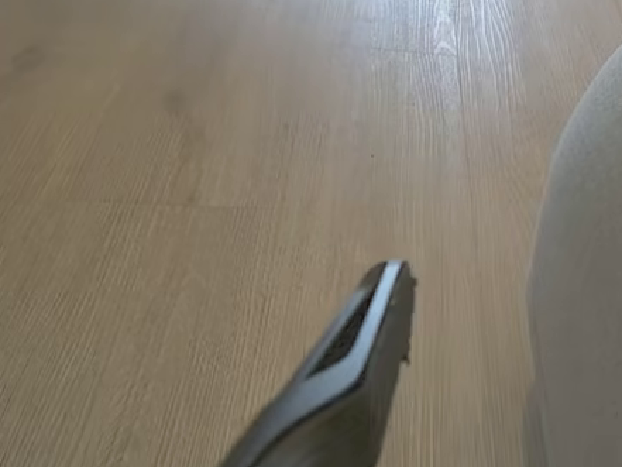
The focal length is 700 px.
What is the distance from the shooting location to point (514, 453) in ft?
1.666

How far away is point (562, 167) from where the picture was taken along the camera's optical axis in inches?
14.55

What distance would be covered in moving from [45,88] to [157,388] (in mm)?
402

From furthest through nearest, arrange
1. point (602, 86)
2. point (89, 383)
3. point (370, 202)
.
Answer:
point (370, 202), point (89, 383), point (602, 86)

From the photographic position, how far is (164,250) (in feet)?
2.189

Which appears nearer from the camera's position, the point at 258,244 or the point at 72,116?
the point at 258,244

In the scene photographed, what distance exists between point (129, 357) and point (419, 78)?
0.446 metres

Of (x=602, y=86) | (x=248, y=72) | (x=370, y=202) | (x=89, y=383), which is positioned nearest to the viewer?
(x=602, y=86)

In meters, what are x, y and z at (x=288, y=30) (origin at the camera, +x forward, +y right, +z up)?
(0.912, -0.028, 0.254)

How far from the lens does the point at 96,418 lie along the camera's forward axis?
0.563 m

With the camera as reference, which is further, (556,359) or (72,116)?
(72,116)

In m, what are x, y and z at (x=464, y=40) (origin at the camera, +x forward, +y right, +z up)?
(0.901, 0.194, 0.254)

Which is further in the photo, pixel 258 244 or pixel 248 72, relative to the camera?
pixel 248 72

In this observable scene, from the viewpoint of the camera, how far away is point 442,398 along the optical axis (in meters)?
0.545

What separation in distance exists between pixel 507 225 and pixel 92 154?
0.399 m

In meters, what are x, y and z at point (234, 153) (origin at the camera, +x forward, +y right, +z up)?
(0.753, -0.071, 0.081)

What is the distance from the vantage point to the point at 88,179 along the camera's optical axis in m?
0.732

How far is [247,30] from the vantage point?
2.989 ft

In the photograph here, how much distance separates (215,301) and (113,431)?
0.120 meters

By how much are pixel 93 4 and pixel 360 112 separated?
37.4 centimetres

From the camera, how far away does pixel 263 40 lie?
0.897 meters

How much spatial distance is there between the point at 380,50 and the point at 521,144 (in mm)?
236

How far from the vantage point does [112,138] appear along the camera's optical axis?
77.4cm
